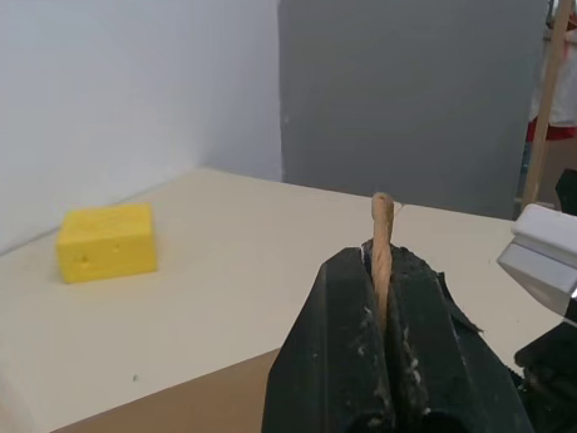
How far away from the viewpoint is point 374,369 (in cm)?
6.0

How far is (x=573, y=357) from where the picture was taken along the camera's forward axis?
0.183m

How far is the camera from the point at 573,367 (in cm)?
17.9

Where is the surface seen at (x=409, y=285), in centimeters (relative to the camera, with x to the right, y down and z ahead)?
(1.9, 1.1, 7.5)

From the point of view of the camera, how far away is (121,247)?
0.578 meters

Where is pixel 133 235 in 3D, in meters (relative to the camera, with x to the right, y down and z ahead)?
(-0.174, 0.022, 0.581)

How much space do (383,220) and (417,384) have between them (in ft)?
0.128

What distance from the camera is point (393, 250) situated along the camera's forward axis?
86 mm

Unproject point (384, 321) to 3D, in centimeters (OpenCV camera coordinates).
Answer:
(1.4, 1.5, 7.1)

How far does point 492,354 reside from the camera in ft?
0.211

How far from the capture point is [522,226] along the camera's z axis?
0.169m

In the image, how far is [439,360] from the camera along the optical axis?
0.061 m

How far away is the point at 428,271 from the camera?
79 mm
